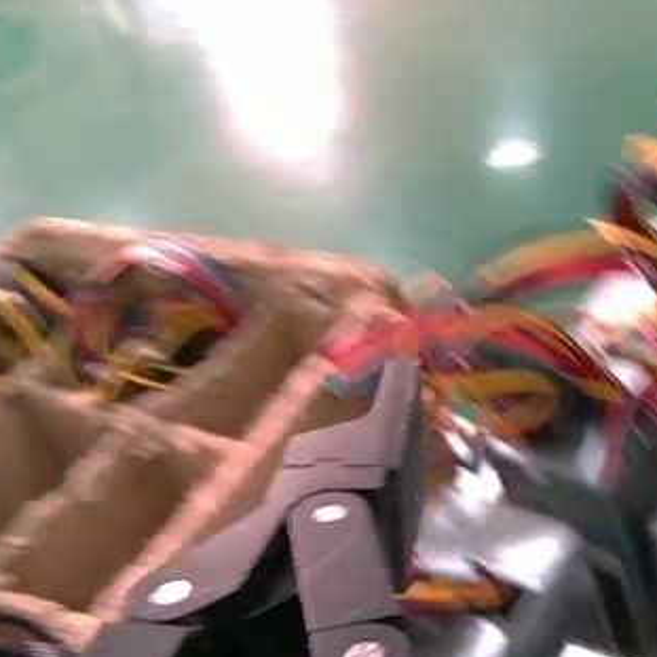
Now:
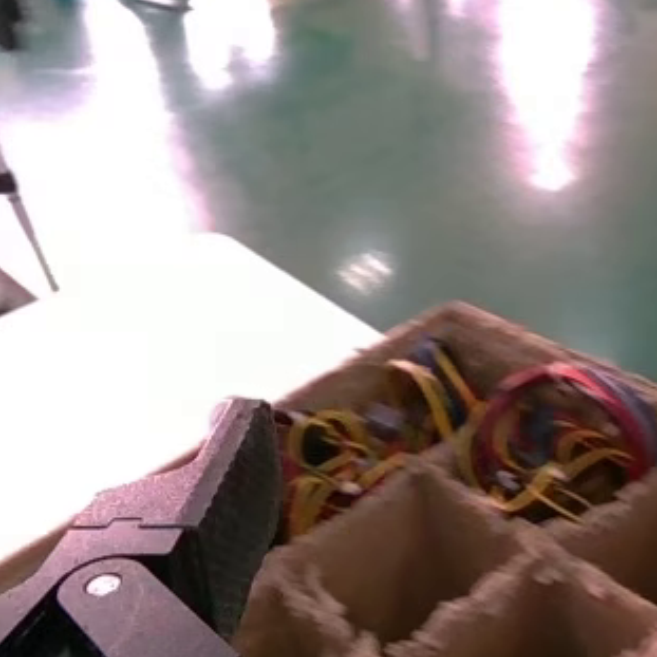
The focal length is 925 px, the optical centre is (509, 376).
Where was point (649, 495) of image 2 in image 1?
[251, 350]
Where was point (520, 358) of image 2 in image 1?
[113, 255]
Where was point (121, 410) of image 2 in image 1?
out of view
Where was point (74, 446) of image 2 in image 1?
out of view
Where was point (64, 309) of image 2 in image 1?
out of view
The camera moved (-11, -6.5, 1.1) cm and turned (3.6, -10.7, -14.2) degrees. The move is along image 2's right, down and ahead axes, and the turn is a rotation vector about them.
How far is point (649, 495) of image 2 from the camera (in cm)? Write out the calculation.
Same point in image 1: (251, 350)
Lens distortion: small
Corrected for the turn = (251, 350) rotated by (-3.6, 10.7, 14.2) degrees = (435, 368)
Parallax in x = 435 - 649 = -214 px
Pixels from centre = 435 - 509 = -74 px
Depth = (focal length × move right - pixels from centre × move ahead) / parallax = (925 × (-11) - (-74) × 1.1) / (-214) = (-10175 - (-81.4)) / (-214) = -10093.6 / (-214) = 47.2 cm
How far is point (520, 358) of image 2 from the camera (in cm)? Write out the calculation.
Same point in image 1: (113, 255)
Lens distortion: small
Corrected for the turn = (113, 255) rotated by (-3.6, 10.7, 14.2) degrees = (337, 252)
Parallax in x = 337 - 520 = -183 px
Pixels from centre = 337 - 509 = -172 px
Depth = (focal length × move right - pixels from centre × move ahead) / parallax = (925 × (-11) - (-172) × 1.1) / (-183) = (-10175 - (-189.2)) / (-183) = -9985.8 / (-183) = 54.6 cm
